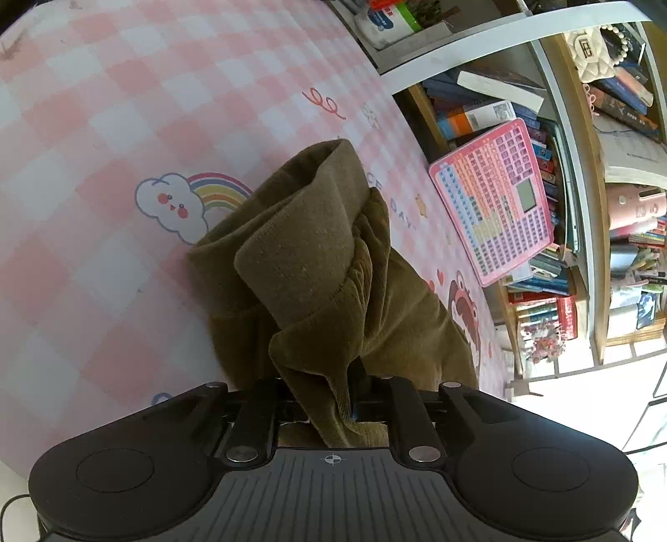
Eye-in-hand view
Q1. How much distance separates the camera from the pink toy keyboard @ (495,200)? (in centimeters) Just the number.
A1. 51.3

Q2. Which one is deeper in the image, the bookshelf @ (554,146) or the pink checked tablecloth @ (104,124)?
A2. bookshelf

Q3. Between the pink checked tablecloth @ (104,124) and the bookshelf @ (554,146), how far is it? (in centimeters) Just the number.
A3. 66.1

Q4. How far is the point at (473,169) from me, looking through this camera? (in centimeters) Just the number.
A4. 47.6

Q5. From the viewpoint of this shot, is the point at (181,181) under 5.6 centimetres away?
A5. no

